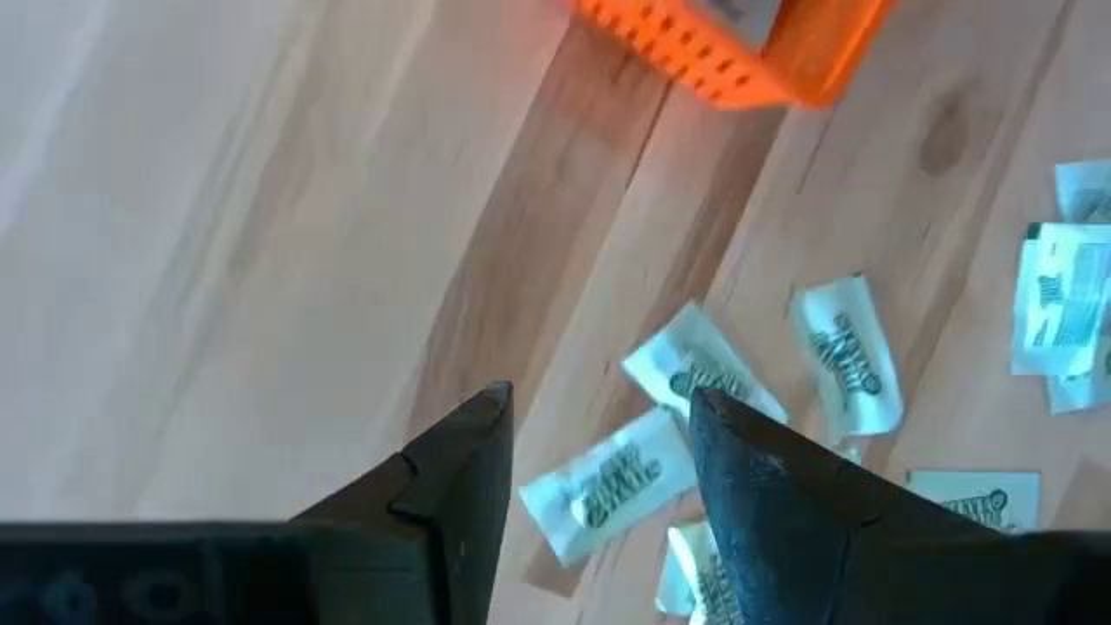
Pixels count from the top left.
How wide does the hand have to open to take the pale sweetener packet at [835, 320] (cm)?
About 3.1 cm
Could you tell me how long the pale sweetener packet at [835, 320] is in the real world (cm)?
About 6.2 cm
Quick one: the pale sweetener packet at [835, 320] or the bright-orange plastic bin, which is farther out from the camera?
The pale sweetener packet
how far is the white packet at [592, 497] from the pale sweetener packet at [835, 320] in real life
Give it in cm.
About 11.6 cm
